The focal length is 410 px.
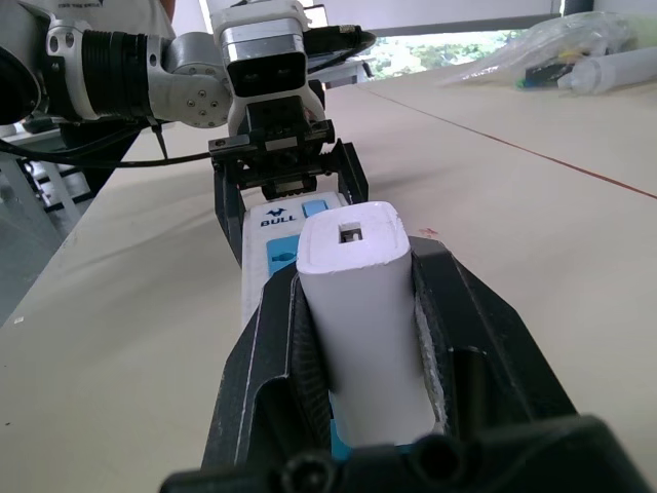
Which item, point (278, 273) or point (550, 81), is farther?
point (550, 81)

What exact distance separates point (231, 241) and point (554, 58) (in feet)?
1.727

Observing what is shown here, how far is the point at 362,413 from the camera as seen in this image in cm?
8.4

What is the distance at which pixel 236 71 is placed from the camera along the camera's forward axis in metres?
0.198

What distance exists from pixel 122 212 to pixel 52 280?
0.112m

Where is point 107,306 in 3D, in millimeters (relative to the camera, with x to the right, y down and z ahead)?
(-128, 35, 238)

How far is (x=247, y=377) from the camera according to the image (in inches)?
2.49

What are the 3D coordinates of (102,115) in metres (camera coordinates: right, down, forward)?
(-0.155, -0.092, 0.281)

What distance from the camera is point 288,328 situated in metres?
0.068

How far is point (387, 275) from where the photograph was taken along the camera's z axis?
0.074 metres

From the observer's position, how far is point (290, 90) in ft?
0.751

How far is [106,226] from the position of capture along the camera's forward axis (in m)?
0.350

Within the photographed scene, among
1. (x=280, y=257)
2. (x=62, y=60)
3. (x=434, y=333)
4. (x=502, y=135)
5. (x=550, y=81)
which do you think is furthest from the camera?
(x=550, y=81)

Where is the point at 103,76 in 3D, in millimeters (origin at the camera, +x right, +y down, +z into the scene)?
(-144, -111, 262)

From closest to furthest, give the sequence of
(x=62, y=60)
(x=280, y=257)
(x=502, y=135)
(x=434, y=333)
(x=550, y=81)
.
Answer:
(x=434, y=333) → (x=280, y=257) → (x=62, y=60) → (x=502, y=135) → (x=550, y=81)

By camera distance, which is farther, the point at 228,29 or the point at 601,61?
the point at 601,61

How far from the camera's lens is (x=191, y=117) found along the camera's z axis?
29.3cm

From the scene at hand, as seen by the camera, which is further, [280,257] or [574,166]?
[574,166]

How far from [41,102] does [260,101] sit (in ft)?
0.505

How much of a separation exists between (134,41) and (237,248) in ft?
0.538

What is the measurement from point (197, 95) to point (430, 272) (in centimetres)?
25.7

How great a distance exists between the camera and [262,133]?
0.232m

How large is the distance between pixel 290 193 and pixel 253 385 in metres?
0.212
